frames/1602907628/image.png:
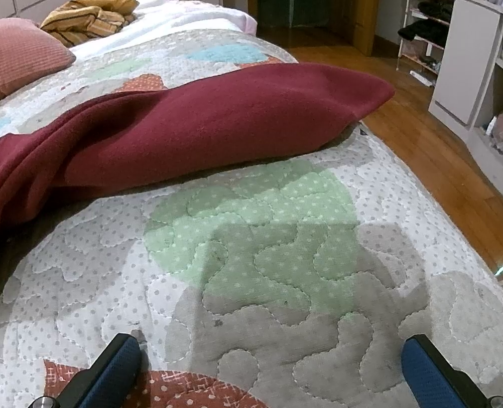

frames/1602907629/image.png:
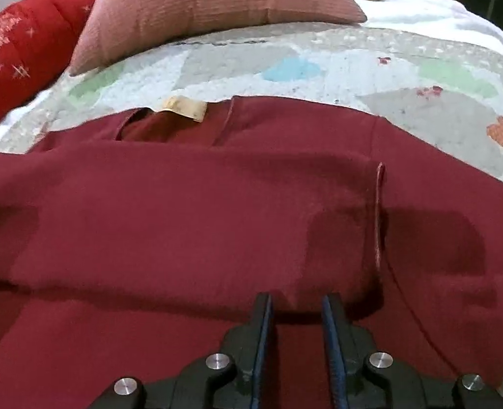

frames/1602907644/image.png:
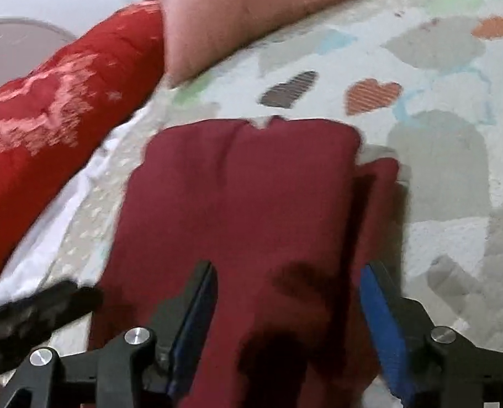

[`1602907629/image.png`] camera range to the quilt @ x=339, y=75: 10.4 inches.
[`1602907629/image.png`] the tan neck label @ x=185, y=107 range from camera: 9.1 inches.
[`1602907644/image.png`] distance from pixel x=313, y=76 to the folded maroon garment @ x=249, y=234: 10.8 inches.
